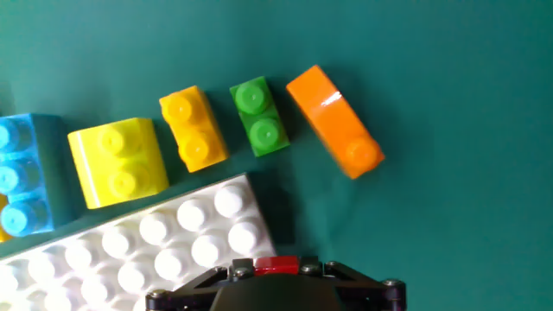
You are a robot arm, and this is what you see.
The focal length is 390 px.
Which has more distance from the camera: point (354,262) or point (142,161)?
point (354,262)
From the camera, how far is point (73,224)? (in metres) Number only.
0.349
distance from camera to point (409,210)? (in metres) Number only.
0.357
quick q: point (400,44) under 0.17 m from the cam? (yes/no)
no
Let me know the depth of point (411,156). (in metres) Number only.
0.354
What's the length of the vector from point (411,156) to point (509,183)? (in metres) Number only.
0.093
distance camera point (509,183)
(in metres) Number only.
0.358
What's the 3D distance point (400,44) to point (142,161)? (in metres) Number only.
0.243
